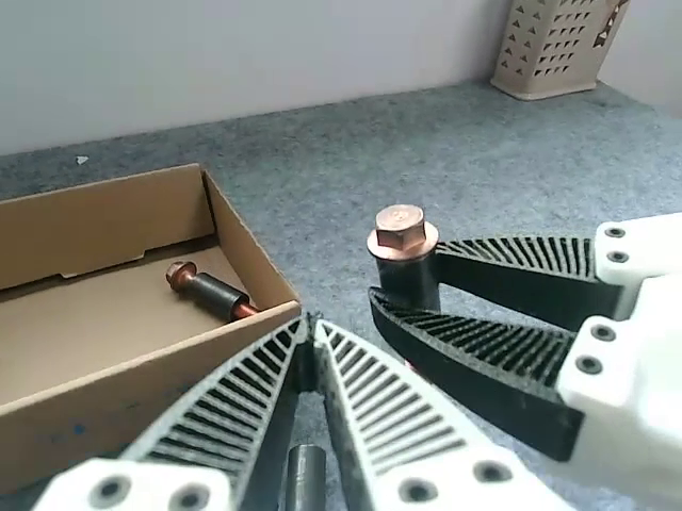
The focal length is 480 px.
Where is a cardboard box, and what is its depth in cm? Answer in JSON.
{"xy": [102, 346], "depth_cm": 27.3}
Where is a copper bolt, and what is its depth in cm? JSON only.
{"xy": [401, 236], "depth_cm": 13.6}
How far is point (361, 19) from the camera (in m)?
0.50
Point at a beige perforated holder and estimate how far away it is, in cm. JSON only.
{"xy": [557, 42], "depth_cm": 57.3}
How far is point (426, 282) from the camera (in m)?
0.15
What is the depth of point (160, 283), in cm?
31.2
